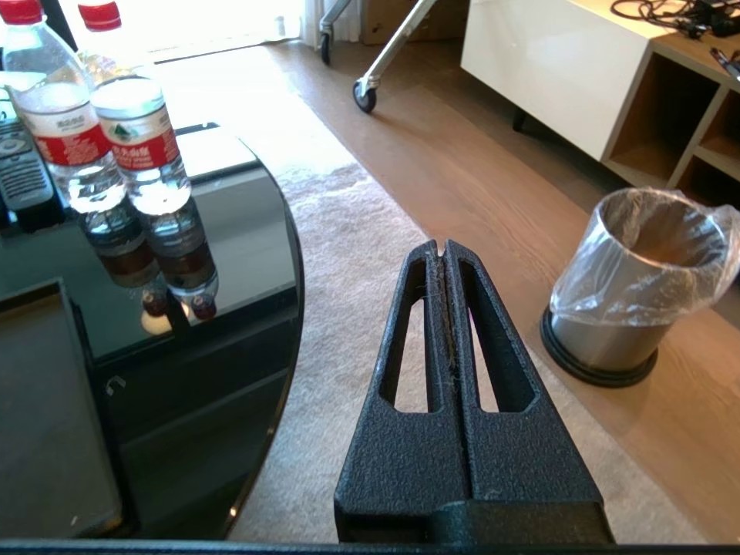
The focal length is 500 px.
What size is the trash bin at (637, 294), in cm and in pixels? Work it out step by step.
Physical size ≈ 36.2 cm
Endpoints: (593, 382), (687, 198)
Apparent size = √((687 - 593)² + (382 - 198)²) = 207 px
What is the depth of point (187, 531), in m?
0.334
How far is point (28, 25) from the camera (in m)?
0.408
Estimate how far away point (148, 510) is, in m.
0.342
